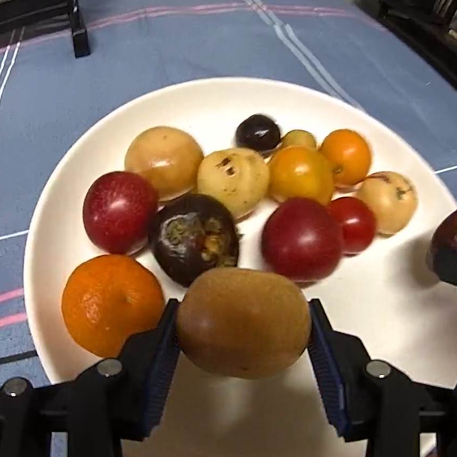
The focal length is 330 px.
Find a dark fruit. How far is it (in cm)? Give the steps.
Location: (193, 236)
Opposite edges: (153, 254), (233, 220)
Span in pixels = sqrt((233 - 153)**2 + (254 - 220)**2) = 87 px
Real span ~ 4.0 cm
Distance = focal length * real span / span in pixels = 330 * 4.0 / 87 = 15.2 cm
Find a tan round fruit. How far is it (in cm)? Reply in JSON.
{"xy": [392, 198], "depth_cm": 18.2}
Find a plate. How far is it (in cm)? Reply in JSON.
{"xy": [238, 445], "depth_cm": 12.0}
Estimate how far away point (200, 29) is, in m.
0.307
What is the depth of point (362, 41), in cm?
34.7
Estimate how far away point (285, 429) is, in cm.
13.0
